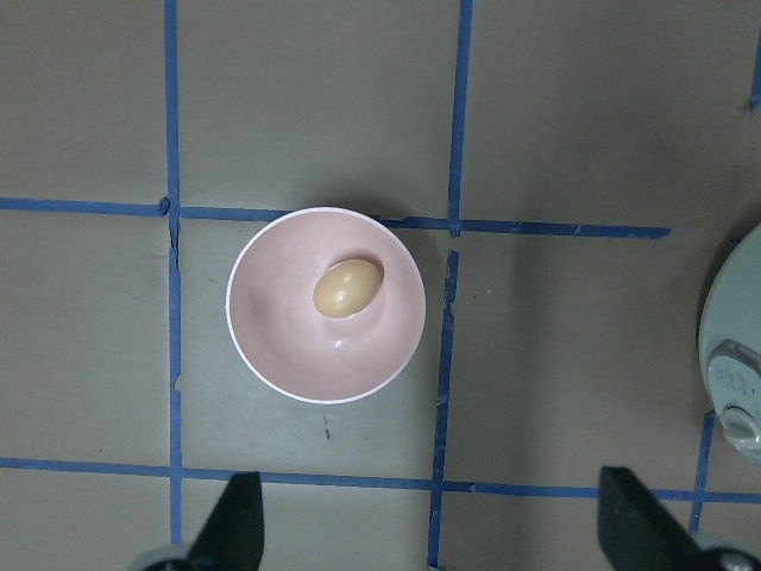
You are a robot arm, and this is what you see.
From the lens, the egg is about 0.447 m away.
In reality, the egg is 0.059 m wide.
